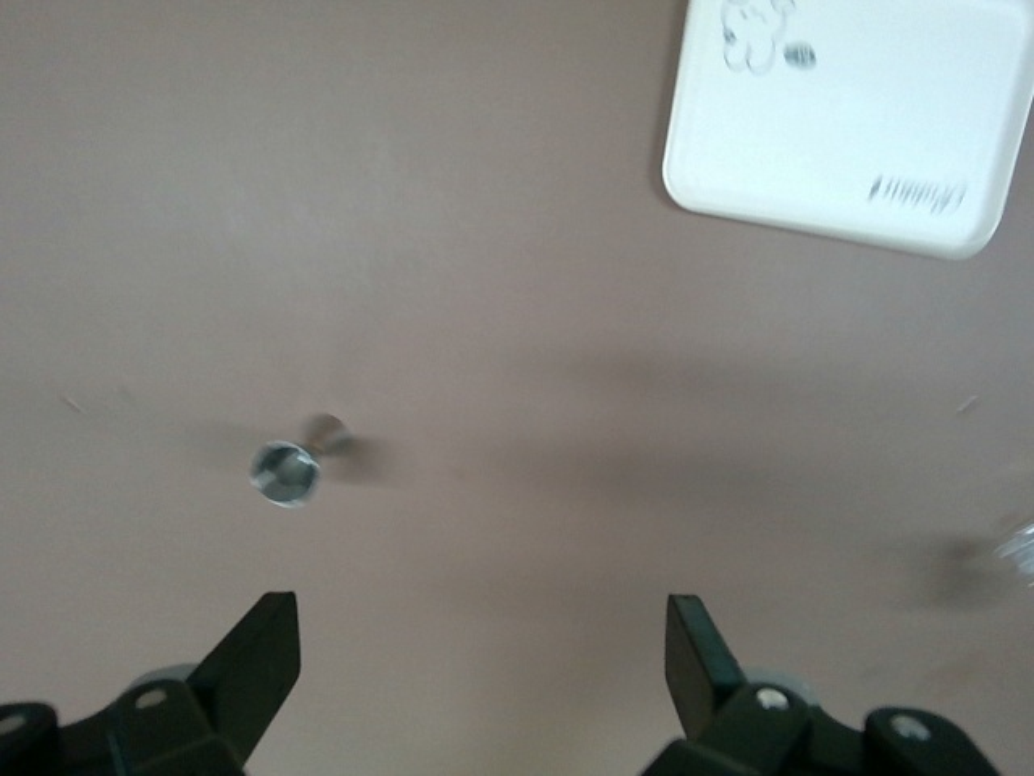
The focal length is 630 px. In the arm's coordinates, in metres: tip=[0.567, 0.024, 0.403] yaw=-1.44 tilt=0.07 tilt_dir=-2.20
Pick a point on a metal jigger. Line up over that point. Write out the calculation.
Metal jigger: pixel (285, 468)
Where the gripper would land: (489, 404)
Offset right in the image ≈ -0.152 m
Offset up in the image ≈ -0.028 m
Image right, in the arm's axes = (cos(yaw), sin(yaw)) = (cos(-1.44), sin(-1.44)) = (0.130, -0.991)
Image up, in the arm's axes = (-sin(yaw), cos(yaw)) = (0.991, 0.130)
Move = offset right × image right + offset up × image up = -0.152 × (0.130, -0.991) + (-0.028) × (0.991, 0.130) = (-0.048, 0.147) m
Goal = tip + move = (0.567, 0.024) + (-0.048, 0.147) = (0.519, 0.171) m
Length of the move = √((-0.048)² + 0.147²) = 0.155 m
Lined up already (within 0.02 m)? 0.155 ≥ 0.02, so no
